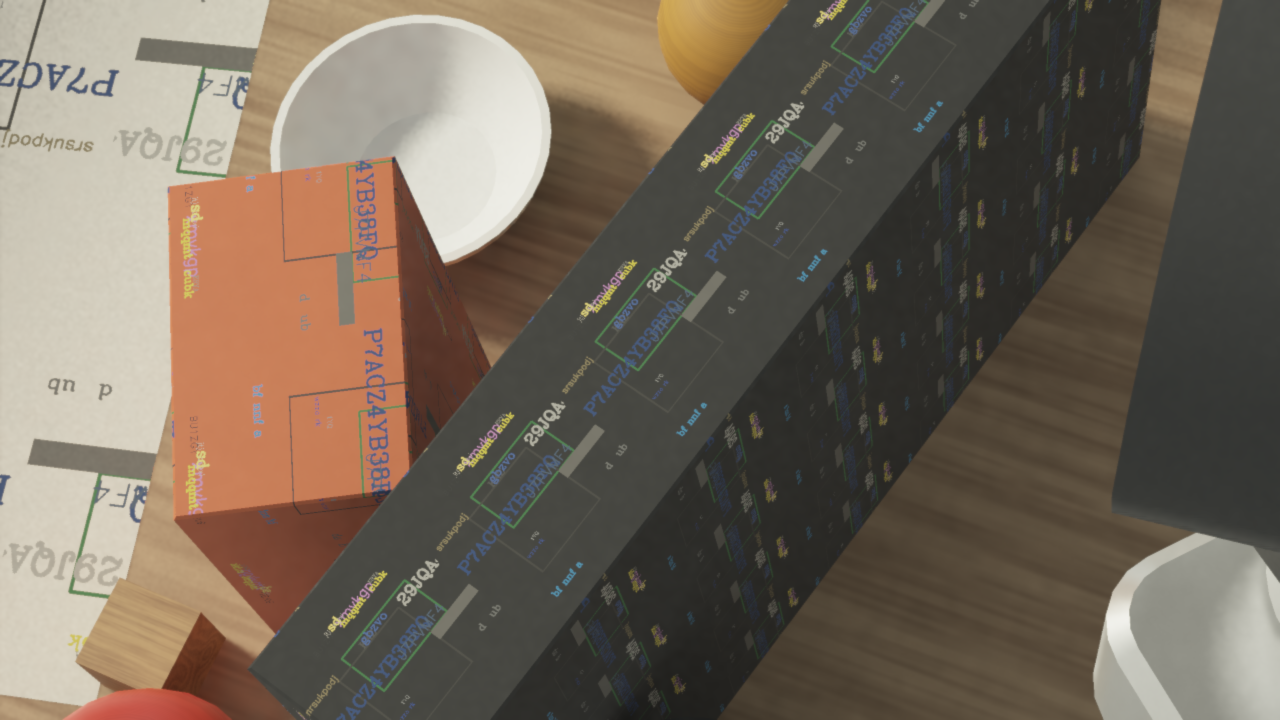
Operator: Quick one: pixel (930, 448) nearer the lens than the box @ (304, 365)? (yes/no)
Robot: no
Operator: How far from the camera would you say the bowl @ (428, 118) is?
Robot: 89 centimeters
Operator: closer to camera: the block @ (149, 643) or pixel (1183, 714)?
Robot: pixel (1183, 714)
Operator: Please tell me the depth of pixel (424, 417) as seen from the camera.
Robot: 69 centimeters
